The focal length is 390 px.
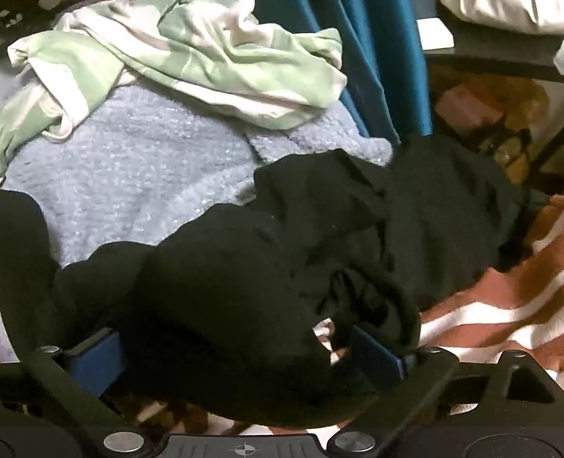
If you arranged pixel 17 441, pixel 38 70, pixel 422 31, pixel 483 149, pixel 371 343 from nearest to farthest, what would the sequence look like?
1. pixel 17 441
2. pixel 371 343
3. pixel 38 70
4. pixel 422 31
5. pixel 483 149

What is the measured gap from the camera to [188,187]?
0.287 m

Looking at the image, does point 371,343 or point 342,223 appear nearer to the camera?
point 371,343

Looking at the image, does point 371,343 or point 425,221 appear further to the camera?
point 425,221

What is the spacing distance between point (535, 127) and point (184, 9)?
0.830 metres

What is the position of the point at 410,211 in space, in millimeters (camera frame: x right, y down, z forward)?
(92, -12, 272)

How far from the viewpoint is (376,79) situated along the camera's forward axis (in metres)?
0.407

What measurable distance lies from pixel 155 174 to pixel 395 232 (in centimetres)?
17.4

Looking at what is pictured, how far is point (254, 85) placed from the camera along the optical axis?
0.854 ft

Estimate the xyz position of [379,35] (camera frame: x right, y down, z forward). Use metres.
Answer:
(0.112, -0.213, 0.394)

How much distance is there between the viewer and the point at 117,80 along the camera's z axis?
0.875ft

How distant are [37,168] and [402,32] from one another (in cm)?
38.9

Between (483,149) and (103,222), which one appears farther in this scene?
(483,149)

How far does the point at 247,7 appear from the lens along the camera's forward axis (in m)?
0.250

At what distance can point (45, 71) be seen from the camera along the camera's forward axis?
0.240 m

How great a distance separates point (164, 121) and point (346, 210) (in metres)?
0.146

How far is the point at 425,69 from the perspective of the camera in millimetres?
425

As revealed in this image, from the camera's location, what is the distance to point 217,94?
26.6 cm

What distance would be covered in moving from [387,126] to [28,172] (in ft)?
1.257

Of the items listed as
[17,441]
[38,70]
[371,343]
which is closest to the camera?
[17,441]

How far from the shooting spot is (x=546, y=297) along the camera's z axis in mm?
196

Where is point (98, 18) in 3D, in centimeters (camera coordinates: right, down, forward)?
(-15.2, -18.2, 27.6)

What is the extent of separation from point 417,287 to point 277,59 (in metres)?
0.180
